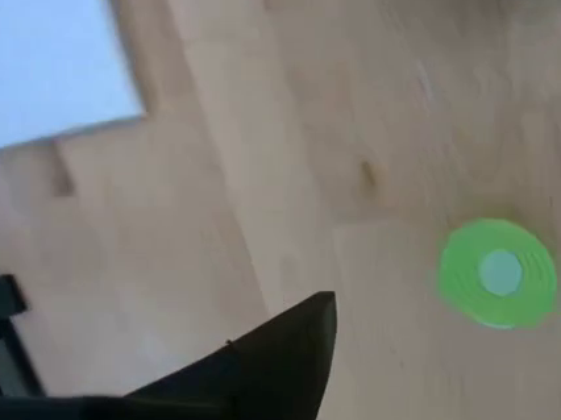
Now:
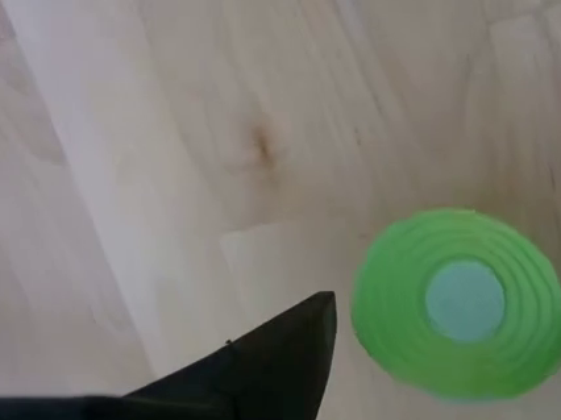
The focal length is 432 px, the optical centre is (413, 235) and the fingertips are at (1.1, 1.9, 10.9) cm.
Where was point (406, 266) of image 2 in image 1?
[469, 250]
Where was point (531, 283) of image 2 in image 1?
[537, 264]
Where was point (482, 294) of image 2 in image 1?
[510, 269]
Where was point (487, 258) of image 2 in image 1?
[513, 250]
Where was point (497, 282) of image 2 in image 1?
[518, 263]
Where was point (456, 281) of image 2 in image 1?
[495, 261]
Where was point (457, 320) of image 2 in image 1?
[495, 283]
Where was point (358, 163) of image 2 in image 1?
[431, 187]
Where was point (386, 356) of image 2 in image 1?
[455, 301]
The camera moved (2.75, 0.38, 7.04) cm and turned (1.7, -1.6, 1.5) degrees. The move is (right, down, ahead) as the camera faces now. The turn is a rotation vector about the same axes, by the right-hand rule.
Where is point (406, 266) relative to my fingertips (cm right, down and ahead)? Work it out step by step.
Same point in image 1: (469, 250)
Lens distortion: small
With the camera's turn undone = (469, 250) rotated by (-1.7, 1.6, -1.5) degrees = (482, 261)
Disparity in x = 482 − 406 = 76 px
Pixels from centre = 482 − 413 = 69 px
Depth = (focal length × move right − pixels from centre × move ahead) ÷ disparity = (432 × 2.75 − 69 × 7.04) ÷ 76 = (1188 − 485.76) ÷ 76 = 702.24 ÷ 76 = 9.2 cm
Right of the camera = (x − centre x) × depth ÷ focal length = (406 − 413) × 9.2 ÷ 432 = -0.1 cm
Down from the camera = (y − centre y) × depth ÷ focal length = (266 − 235) × 9.2 ÷ 432 = 0.7 cm
From the fingertips = (right, down, depth) − fingertips = (-0.1, 0.7, 9.2) − (1.1, 1.9, 10.9) = (-1.2, -1.2, -1.7) cm
If I closed now, would that point be between the fingertips? maybe
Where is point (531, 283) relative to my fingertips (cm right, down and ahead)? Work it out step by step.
Same point in image 1: (537, 264)
Lens distortion: small, but the point shifts too little to triangulate reliably
Estimated depth ≈ 9.1 cm
Right of the camera = (x − centre x) × depth ÷ focal length = (531 − 413) × 9.1 ÷ 432 = 2.5 cm
Down from the camera = (y − centre y) × depth ÷ focal length = (283 − 235) × 9.1 ÷ 432 = 1.0 cm
From the fingertips = (right, down, depth) − fingertips = (2.5, 1.0, 9.1) − (1.1, 1.9, 10.9) = (1.4, -0.9, -1.8) cm
If I closed now, would that point be between the fingertips? maybe
